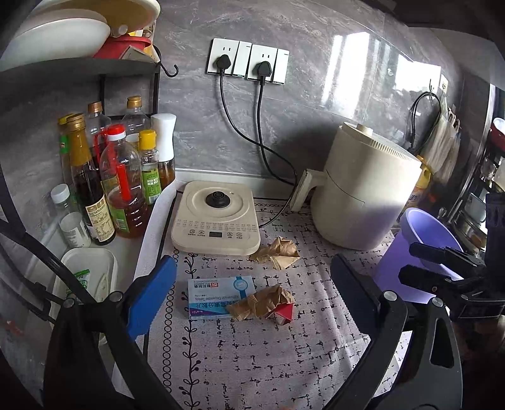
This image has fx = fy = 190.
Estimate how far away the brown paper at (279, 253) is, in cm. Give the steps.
Real size ≈ 7.2 cm
Endpoints: (262, 263), (295, 245)
Size in the image = sqrt((295 - 262)^2 + (263 - 245)^2) = 38 px
Depth = focal length * real size / size in the image = 190 * 7.2 / 38 = 36.0 cm
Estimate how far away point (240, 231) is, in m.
0.375
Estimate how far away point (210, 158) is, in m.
0.484
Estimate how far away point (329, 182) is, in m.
0.402
